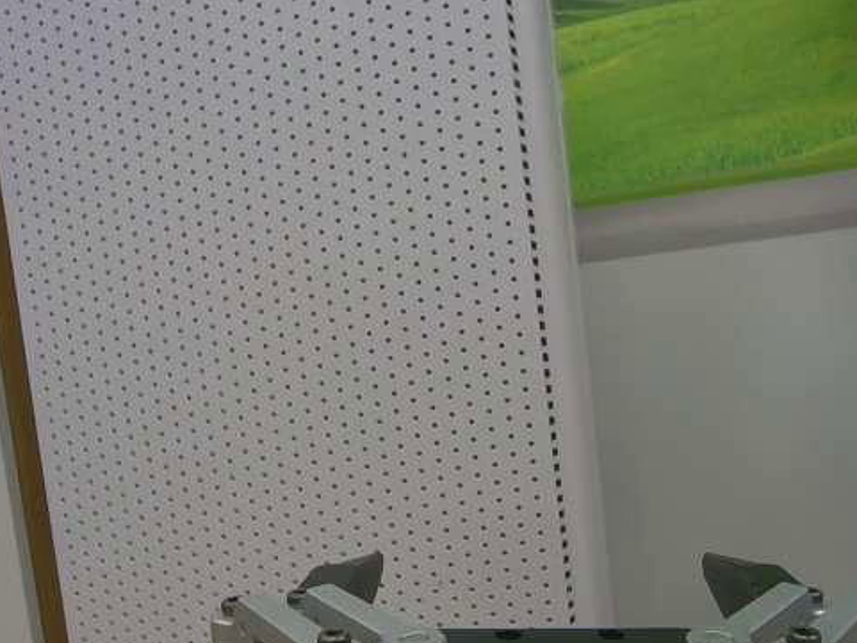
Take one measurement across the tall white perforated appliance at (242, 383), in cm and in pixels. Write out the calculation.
Actual span ≈ 54.8 cm
Endpoints: (34, 405), (584, 348)
Span in the image = sqrt((584 - 34)^2 + (405 - 348)^2) = 553 px
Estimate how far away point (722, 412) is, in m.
1.100
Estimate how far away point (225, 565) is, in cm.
67.7
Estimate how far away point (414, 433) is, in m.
0.633
